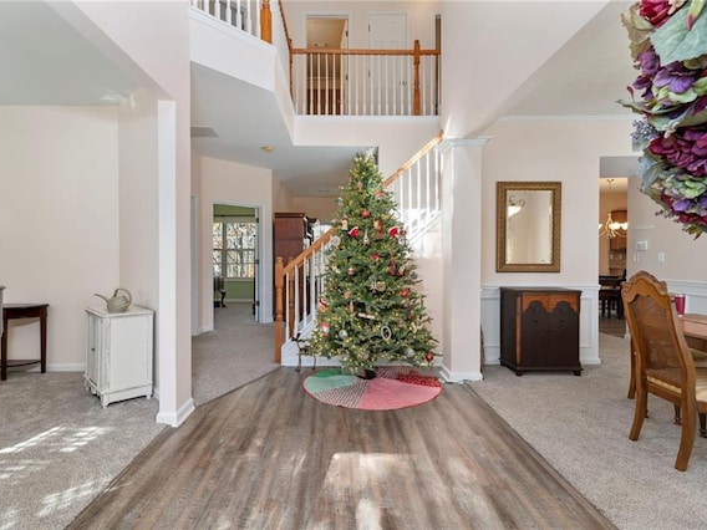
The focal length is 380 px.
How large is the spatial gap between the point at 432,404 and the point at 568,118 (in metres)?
3.53

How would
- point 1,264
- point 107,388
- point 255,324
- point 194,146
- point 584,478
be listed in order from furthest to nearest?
point 255,324, point 194,146, point 1,264, point 107,388, point 584,478

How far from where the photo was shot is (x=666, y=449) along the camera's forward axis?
8.17 feet

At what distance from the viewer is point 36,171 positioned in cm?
373

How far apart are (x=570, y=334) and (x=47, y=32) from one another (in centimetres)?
491

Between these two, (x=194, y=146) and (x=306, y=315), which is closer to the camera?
(x=306, y=315)

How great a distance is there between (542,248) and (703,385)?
2.32 metres

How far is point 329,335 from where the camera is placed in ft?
11.9

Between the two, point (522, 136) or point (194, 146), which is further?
point (194, 146)

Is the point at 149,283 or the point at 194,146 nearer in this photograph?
the point at 149,283

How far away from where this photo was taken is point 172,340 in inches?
107

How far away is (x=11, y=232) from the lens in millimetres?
3734

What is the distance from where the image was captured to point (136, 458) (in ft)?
7.39

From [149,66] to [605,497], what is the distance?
3563 millimetres

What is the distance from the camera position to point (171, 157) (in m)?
2.69

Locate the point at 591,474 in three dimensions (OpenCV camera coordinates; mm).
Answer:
(1330, 1175, 2204)

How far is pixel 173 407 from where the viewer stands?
270cm

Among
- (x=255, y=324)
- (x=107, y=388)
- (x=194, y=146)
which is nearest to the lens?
(x=107, y=388)

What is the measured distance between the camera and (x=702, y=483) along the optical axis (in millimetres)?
2145

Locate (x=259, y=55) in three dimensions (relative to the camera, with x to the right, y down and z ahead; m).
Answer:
(-0.86, -1.92, 3.47)

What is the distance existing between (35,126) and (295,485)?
421 centimetres

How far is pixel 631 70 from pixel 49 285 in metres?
5.62

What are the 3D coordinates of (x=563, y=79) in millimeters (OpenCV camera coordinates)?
(1788, -1593, 3361)
